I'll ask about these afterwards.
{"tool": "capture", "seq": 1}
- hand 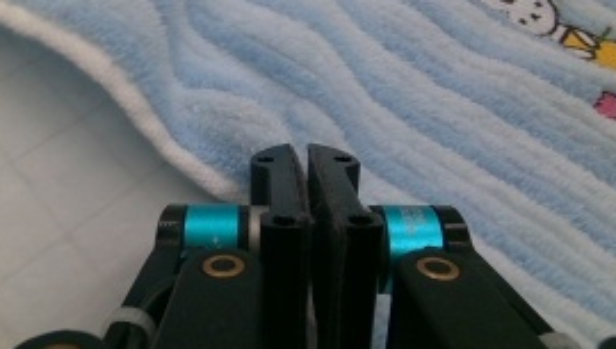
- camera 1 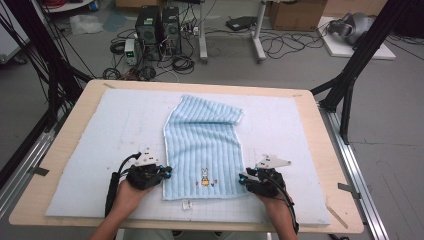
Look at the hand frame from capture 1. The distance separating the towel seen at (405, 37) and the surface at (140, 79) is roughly 8cm.
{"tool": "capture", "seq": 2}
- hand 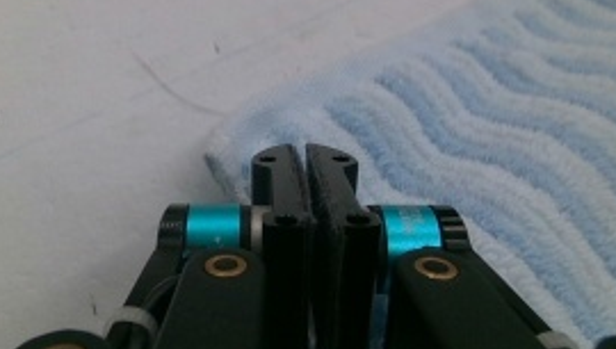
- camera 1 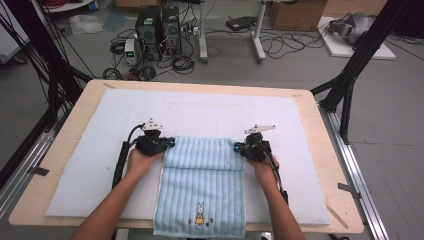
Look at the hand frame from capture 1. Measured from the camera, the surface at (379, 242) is 8cm away.
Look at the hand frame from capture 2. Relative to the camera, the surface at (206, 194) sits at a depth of 12cm.
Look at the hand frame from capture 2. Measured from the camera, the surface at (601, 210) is 13cm away.
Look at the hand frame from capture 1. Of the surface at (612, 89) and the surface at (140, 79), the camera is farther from the surface at (612, 89).
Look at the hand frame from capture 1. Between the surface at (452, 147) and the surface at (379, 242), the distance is 5cm.
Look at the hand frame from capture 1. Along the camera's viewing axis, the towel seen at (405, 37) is 14cm out.
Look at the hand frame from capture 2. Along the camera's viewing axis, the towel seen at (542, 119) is 16cm out.
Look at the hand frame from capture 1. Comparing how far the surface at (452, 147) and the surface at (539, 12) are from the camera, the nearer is the surface at (452, 147).
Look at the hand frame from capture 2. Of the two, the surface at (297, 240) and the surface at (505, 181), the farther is the surface at (505, 181).
